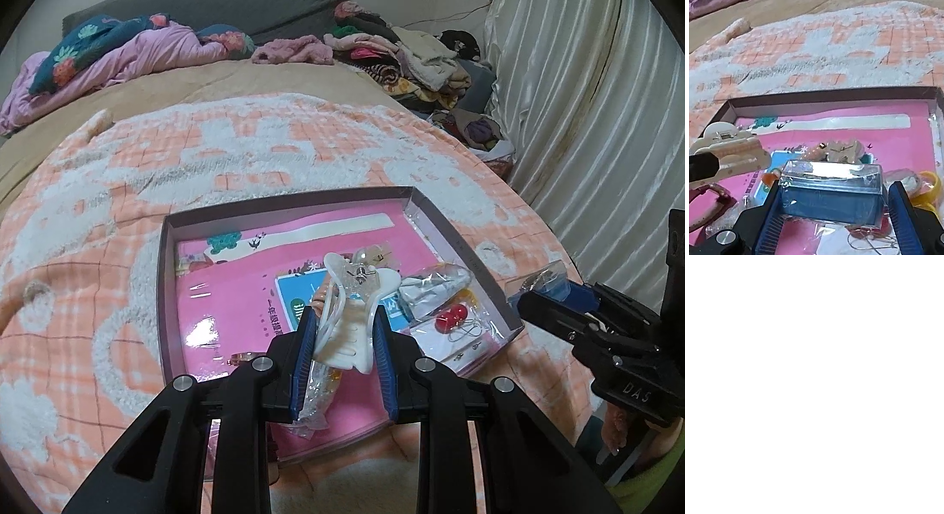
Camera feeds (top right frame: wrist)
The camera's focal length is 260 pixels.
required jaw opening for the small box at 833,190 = 24 mm
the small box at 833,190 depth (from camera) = 100 mm
